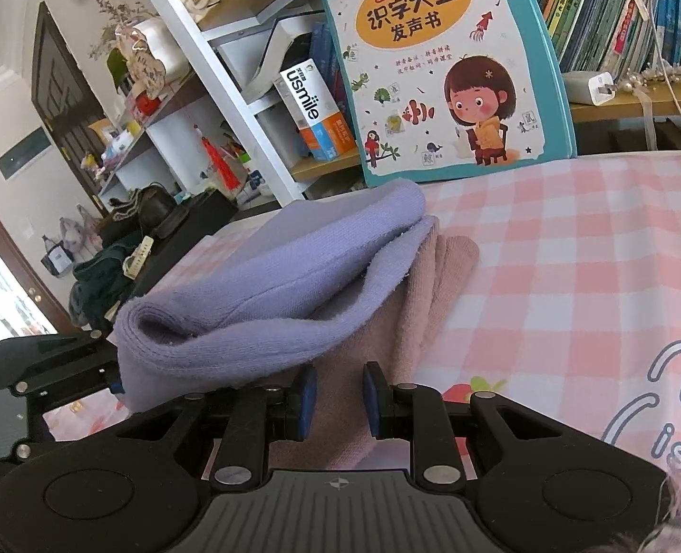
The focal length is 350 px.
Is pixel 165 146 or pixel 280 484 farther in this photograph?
pixel 165 146

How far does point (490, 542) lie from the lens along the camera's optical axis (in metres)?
0.039

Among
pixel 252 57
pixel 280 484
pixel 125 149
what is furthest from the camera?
pixel 125 149

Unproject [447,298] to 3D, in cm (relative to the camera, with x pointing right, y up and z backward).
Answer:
(6.4, -1.3, -20.6)

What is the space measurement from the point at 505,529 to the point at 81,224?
2.949 meters

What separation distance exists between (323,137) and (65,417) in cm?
54.3

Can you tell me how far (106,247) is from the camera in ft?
2.392

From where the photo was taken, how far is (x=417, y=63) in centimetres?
31.4

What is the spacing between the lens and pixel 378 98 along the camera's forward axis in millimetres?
365

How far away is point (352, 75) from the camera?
0.375 m

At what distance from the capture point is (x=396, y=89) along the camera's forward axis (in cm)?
34.4

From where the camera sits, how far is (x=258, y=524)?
0.044 m

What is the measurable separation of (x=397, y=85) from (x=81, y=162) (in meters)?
2.502

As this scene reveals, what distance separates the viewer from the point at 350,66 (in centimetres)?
37.3

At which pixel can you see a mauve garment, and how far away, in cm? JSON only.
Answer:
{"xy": [425, 294], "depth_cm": 18.3}

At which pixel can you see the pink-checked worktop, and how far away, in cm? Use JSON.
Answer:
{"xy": [587, 266], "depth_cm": 16.9}

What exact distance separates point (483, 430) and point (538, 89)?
0.297m

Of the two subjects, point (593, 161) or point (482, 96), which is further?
point (482, 96)

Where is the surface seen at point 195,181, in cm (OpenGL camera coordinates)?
(-38.0, 25.2, -85.9)
